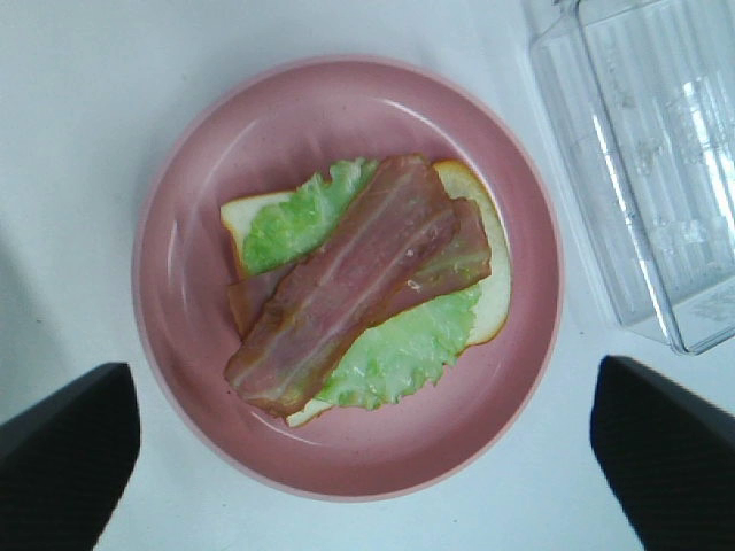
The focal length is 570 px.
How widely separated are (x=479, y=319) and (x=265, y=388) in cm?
11.1

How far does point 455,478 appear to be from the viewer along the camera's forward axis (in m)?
0.316

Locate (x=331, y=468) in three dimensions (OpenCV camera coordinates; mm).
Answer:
(-17, 107, 280)

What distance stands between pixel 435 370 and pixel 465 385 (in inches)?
1.25

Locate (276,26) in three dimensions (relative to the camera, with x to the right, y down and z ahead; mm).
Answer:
(-45, -112, 286)

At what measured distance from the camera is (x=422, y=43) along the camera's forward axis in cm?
30.5

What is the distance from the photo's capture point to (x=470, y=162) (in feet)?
0.979

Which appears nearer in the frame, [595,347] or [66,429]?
[66,429]

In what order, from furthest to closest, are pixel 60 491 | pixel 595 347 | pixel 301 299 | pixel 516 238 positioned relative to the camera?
pixel 595 347 → pixel 516 238 → pixel 301 299 → pixel 60 491

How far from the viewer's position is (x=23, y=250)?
0.865 feet

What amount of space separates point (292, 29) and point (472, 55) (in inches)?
3.89

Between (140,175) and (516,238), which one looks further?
(516,238)

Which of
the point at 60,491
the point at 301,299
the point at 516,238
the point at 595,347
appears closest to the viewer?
the point at 60,491

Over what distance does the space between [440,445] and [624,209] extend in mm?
151

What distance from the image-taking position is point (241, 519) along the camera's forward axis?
289 millimetres

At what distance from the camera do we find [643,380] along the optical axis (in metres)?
0.105

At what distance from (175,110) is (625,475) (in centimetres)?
24.6

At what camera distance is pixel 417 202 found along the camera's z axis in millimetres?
265

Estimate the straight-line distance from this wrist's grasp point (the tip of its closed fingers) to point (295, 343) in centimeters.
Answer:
13.9

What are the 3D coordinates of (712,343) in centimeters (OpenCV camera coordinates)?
(17.8, 4.8, 29.3)

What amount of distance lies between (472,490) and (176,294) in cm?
19.4

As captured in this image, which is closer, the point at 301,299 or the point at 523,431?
the point at 301,299

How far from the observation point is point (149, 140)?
0.274 m

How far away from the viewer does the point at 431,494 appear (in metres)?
0.313

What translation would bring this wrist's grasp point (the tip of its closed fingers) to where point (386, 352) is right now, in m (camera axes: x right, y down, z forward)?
(0.010, 0.018, 0.153)

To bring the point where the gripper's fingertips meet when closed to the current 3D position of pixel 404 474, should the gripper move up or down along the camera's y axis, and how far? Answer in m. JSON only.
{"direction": "down", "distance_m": 0.079}

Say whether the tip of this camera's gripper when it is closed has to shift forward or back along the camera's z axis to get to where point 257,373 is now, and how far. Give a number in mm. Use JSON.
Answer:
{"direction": "forward", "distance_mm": 130}
